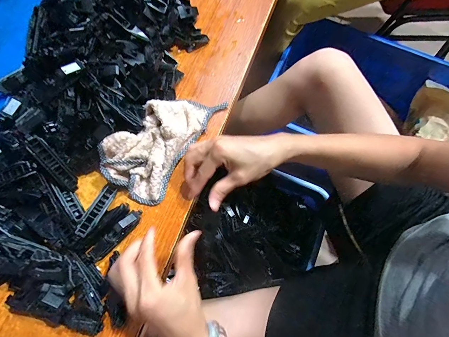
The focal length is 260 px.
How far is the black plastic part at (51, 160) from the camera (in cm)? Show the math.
Opposite edges: (28, 137), (76, 189)
Physical size ≈ 8.7 cm
Size in pixels = sqrt((76 - 28)^2 + (189 - 137)^2) = 71 px
Distance = focal length * physical size / size in pixels = 260 * 8.7 / 71 = 31.9 cm
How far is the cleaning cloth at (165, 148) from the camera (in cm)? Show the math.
Opposite edges: (223, 102), (151, 205)
Physical size ≈ 17.5 cm
Size in pixels = sqrt((223 - 151)^2 + (205 - 102)^2) = 126 px
Distance = focal length * physical size / size in pixels = 260 * 17.5 / 126 = 36.1 cm
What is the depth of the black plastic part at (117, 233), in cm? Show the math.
Opposite edges: (90, 259), (141, 211)
Physical size ≈ 9.0 cm
Size in pixels = sqrt((141 - 90)^2 + (259 - 211)^2) = 70 px
Distance = focal length * physical size / size in pixels = 260 * 9.0 / 70 = 33.4 cm
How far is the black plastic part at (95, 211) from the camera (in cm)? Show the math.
Opposite edges: (114, 187), (77, 235)
Physical size ≈ 7.9 cm
Size in pixels = sqrt((114 - 77)^2 + (235 - 187)^2) = 61 px
Distance = focal length * physical size / size in pixels = 260 * 7.9 / 61 = 33.7 cm
